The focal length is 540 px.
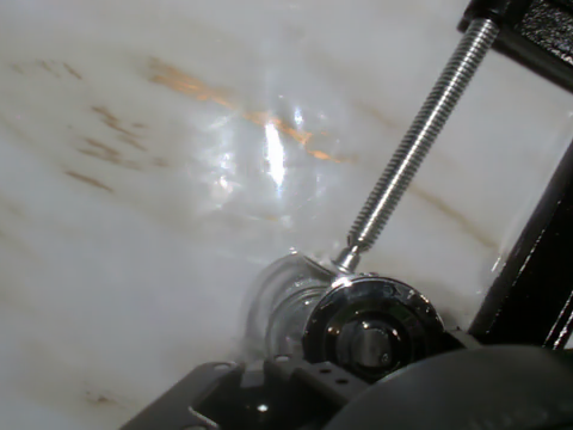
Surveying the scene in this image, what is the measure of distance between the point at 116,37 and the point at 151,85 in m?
0.034

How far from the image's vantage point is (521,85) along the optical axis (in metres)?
0.312

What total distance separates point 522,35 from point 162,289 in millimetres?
242

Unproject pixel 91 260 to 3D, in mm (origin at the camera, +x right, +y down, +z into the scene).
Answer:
(-111, 26, 308)

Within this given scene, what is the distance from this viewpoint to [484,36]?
11.38 inches

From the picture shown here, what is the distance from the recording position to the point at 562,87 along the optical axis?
0.313 m

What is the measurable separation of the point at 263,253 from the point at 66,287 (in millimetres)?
114

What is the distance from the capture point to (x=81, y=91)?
1.018ft

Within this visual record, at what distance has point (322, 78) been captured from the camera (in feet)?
1.021

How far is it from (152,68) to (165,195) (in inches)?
2.89

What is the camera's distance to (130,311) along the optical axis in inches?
12.07

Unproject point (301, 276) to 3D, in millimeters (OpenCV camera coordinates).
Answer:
(8, 34, 302)

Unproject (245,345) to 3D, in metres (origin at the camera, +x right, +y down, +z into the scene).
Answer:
(-0.023, 0.074, 0.307)

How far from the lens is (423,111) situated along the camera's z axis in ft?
0.956

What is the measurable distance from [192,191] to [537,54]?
20.6 cm

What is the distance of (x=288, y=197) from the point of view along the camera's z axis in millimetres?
310

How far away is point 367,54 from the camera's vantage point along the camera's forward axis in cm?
31.2

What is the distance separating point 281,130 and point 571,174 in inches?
6.35
